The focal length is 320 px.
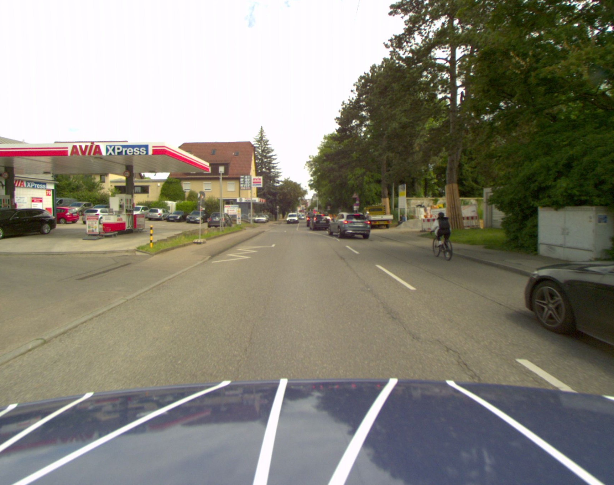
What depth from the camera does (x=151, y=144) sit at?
1402 centimetres

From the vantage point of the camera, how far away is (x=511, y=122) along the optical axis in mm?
10959

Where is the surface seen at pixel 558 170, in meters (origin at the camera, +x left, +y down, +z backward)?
(-7.07, -2.08, -9.57)

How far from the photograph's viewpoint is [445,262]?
10832mm

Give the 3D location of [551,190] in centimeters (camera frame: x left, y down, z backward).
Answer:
(-743, -162, -1038)

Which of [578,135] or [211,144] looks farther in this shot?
[211,144]

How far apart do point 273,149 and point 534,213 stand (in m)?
62.2

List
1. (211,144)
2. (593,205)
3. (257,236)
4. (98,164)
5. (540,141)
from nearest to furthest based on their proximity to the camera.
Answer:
(593,205) → (540,141) → (98,164) → (257,236) → (211,144)

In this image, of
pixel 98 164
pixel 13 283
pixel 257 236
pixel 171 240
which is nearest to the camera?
pixel 13 283

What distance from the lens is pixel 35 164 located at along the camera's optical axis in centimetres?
1593

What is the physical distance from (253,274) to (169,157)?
28.4 ft

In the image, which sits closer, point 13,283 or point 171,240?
point 13,283

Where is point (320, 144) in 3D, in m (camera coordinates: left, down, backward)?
(-2.45, -18.49, -60.29)

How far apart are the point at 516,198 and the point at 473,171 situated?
4370 centimetres

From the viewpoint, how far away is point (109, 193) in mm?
44323

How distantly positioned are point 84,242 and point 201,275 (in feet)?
29.1

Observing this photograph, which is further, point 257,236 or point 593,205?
point 257,236

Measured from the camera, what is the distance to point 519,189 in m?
11.4

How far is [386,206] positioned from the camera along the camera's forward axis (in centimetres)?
3854

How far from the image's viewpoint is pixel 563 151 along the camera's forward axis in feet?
32.7

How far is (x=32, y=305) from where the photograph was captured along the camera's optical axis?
235 inches

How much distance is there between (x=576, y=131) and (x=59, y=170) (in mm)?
25596

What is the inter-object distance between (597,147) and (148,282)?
12.0 meters
